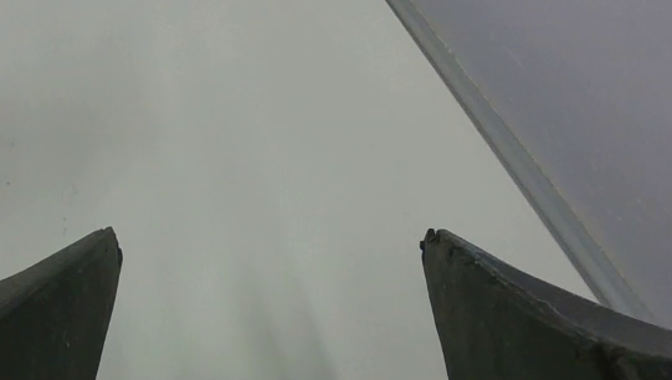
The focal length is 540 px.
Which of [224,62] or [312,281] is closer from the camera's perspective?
[312,281]

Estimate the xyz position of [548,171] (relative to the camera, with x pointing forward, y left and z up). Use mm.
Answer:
(413, -154, 13)

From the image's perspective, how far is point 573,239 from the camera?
366 mm

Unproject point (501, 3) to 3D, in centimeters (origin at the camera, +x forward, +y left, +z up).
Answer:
(43.4, -12.8, 14.7)

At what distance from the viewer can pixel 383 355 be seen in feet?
0.876

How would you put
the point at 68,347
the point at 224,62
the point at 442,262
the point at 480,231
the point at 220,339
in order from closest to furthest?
the point at 68,347 → the point at 442,262 → the point at 220,339 → the point at 480,231 → the point at 224,62

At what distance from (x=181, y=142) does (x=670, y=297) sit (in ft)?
1.019

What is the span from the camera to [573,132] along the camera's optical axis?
1.287 feet

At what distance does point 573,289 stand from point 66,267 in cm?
27.8

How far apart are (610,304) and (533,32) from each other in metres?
0.199

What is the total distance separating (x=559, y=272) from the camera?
0.318 m

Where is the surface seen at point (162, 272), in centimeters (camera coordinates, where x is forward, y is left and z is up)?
(27.2, 9.1, -4.3)

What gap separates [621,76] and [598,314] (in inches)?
11.93

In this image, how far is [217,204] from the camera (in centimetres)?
30.7

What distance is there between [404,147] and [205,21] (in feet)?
0.631

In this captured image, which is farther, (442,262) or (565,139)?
(565,139)

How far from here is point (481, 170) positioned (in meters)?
0.363

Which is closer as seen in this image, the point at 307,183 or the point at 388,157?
the point at 307,183

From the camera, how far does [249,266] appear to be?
0.285 meters

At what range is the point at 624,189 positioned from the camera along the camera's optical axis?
363mm

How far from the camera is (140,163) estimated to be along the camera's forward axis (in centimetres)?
31.6

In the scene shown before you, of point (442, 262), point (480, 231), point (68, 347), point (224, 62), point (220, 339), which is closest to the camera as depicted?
point (68, 347)

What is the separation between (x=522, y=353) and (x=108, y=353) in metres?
0.206
